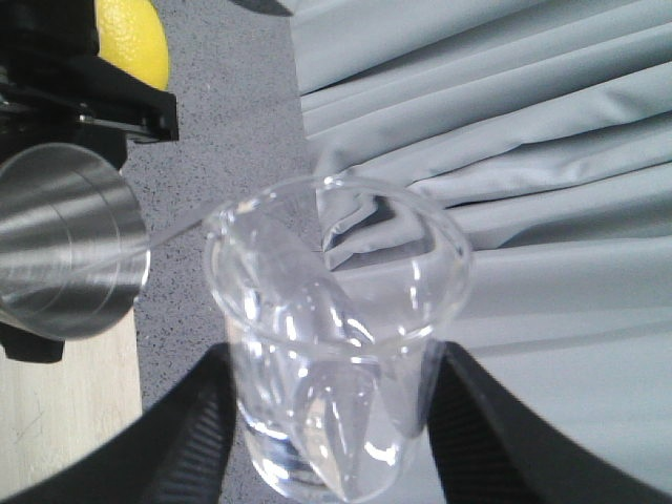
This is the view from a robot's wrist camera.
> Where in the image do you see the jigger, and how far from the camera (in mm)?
63,258, 132 mm
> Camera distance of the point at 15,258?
125 mm
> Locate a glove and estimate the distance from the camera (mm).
not in frame
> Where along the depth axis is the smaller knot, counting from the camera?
not in frame
